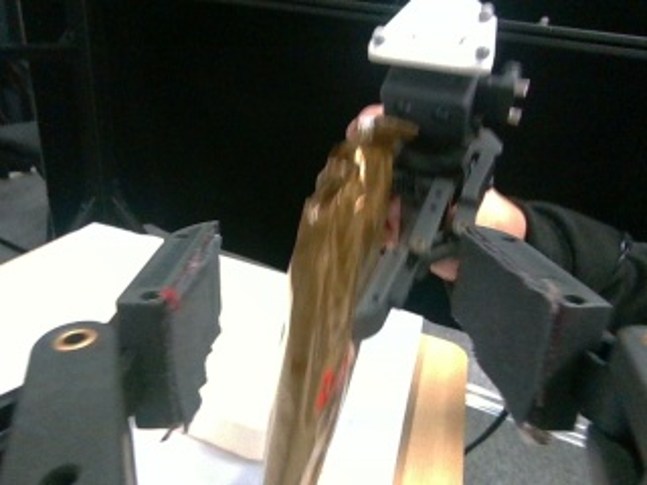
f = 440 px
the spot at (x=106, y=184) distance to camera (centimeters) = 144.9
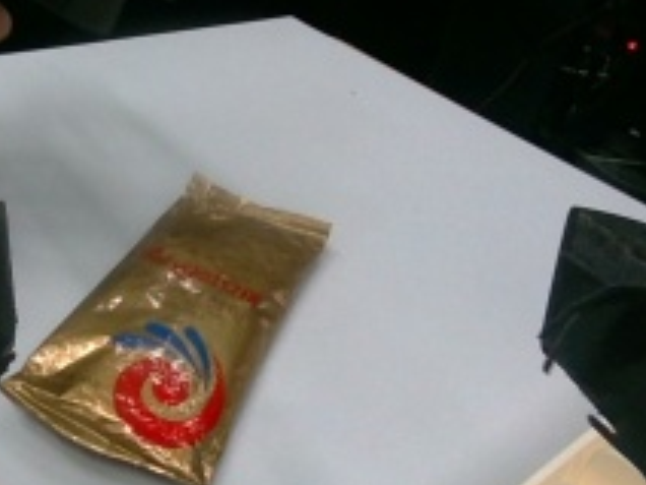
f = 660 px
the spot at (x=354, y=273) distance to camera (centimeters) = 40.6
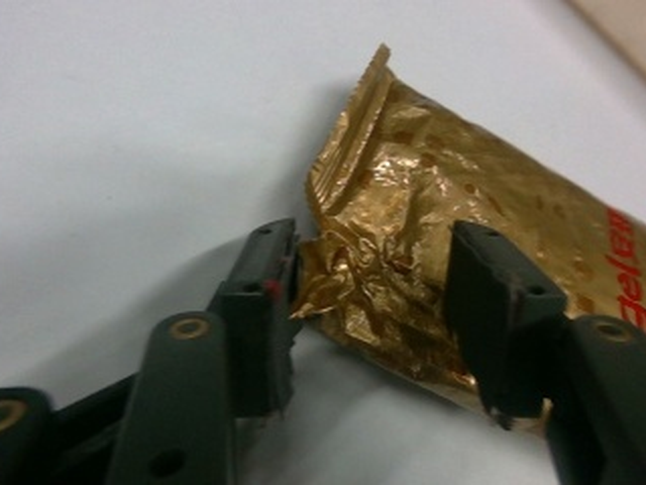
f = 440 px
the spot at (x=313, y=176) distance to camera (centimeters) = 9.4
